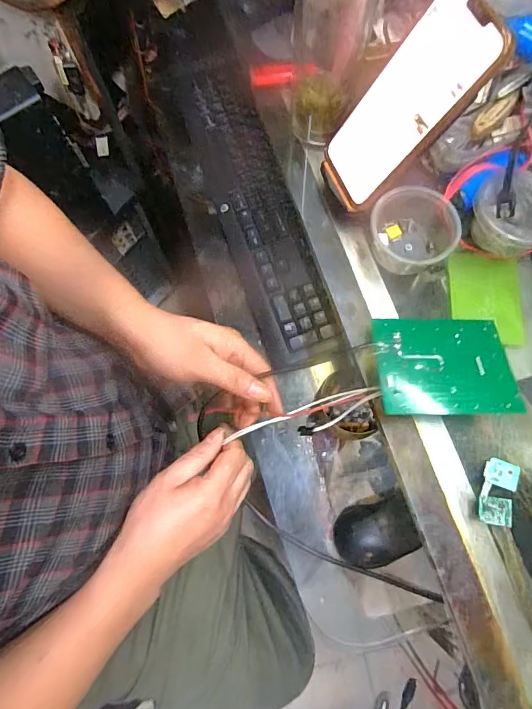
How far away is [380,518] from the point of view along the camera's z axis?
1.437 ft

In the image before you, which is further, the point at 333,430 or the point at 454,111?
the point at 333,430

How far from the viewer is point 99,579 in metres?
0.356

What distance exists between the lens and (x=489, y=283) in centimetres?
43.3

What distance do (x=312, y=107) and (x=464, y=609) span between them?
463 millimetres

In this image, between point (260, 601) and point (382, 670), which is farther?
point (382, 670)

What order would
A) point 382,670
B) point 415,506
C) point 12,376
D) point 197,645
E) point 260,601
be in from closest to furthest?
point 12,376 < point 415,506 < point 197,645 < point 260,601 < point 382,670

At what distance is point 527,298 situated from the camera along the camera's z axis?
0.427 meters

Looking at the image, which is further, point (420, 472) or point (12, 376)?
point (420, 472)

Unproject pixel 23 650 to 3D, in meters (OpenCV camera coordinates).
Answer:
(-0.200, 0.244, 0.345)

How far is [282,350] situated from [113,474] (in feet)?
0.746

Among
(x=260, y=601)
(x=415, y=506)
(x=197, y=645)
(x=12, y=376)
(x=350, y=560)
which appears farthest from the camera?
(x=260, y=601)

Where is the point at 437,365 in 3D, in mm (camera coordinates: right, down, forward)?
(145, 10, 358)

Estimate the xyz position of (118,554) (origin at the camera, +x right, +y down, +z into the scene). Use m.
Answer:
(-0.126, 0.171, 0.359)

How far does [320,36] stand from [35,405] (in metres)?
0.463

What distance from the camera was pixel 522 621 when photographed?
13.20 inches

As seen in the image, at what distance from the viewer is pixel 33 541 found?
0.337 m

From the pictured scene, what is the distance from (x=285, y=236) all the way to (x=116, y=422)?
30.9 centimetres

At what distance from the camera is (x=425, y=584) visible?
43.9cm

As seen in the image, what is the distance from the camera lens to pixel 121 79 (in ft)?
2.853

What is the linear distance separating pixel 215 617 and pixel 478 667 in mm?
315

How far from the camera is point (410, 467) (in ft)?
1.191

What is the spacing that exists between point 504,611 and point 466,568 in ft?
0.136
